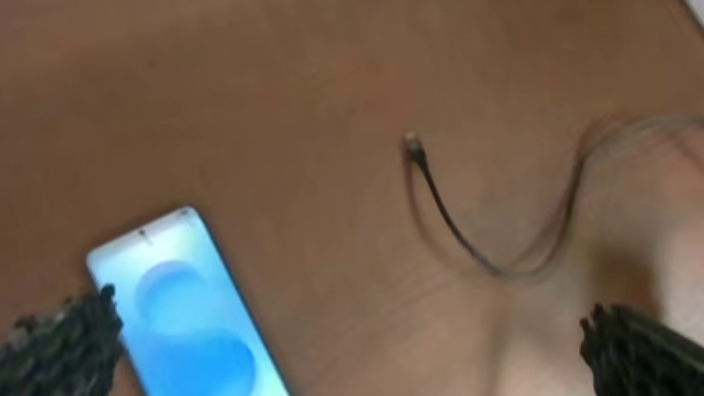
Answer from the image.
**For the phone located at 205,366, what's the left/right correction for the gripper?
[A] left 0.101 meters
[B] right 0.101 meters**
A

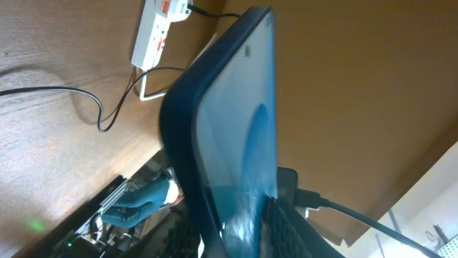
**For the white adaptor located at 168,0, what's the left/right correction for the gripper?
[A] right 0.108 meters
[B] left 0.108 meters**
B

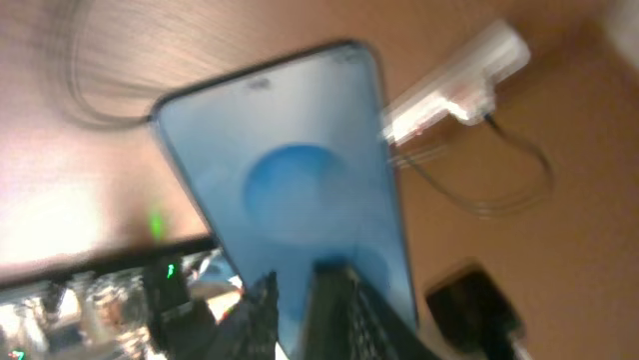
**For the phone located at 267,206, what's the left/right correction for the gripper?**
left 0.015 meters

